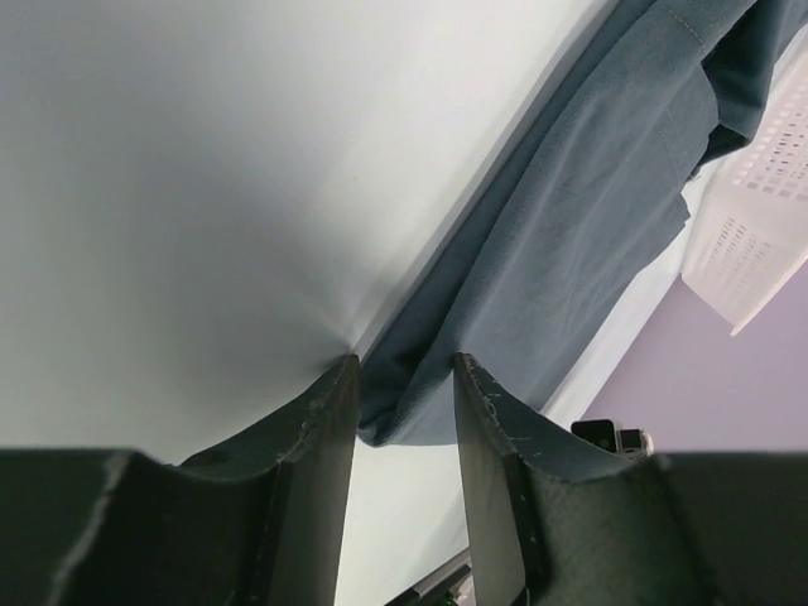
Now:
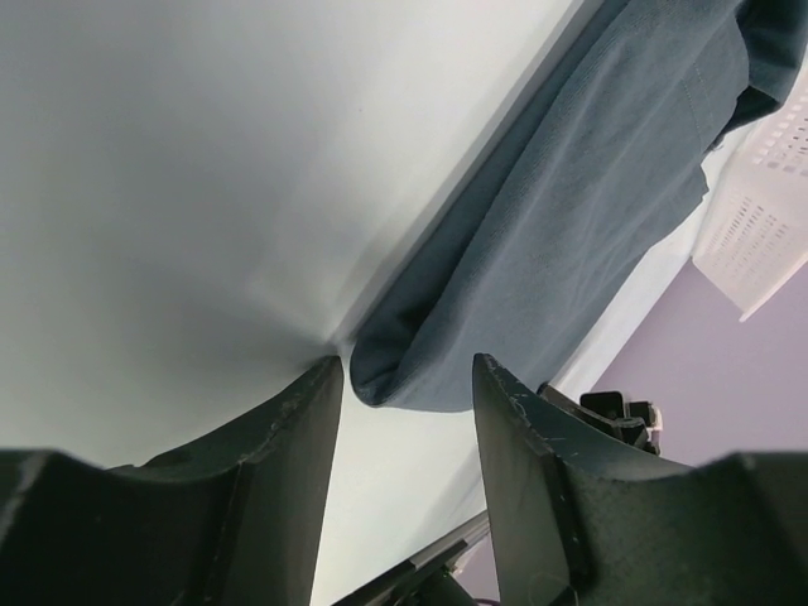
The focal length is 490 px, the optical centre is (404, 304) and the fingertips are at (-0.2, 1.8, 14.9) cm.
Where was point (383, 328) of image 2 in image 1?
[381, 369]
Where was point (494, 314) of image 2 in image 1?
[487, 349]
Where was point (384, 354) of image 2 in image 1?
[384, 393]
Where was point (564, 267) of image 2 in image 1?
[552, 301]
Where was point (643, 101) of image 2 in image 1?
[618, 148]
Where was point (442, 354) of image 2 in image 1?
[439, 389]
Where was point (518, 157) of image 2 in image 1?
[503, 205]
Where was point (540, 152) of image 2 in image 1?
[524, 201]
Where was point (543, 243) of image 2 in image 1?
[531, 281]
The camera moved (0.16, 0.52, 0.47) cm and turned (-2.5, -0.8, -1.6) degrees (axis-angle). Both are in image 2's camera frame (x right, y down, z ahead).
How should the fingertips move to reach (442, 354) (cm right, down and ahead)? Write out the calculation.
Match in image 1: (439, 389)
Lens distortion: small
With the camera's turn undone = (439, 389) rotated by (2.5, 0.8, 1.6) degrees = (444, 368)
Shift in y = 368 - 354 = 14 px
Pixels from centre = 368 - 304 = 64 px
Depth = (focal length * move down - pixels from centre * move ahead) / shift = (490 * 0.52 - 64 * 0.47) / 14 = (254.8 - 30.08) / 14 = 224.72 / 14 = 16.1 cm
Right of the camera = (x - centre x) * depth / focal length = (442 - 404) * 16.1 / 490 = 1.2 cm
Down from the camera = (y - centre y) * depth / focal length = (354 - 304) * 16.1 / 490 = 1.6 cm
Offset = (right, down, depth) - fingertips = (1.2, 1.6, 16.1) - (-0.2, 1.8, 14.9) = (1.4, -0.2, 1.2) cm
Between the fingers? maybe
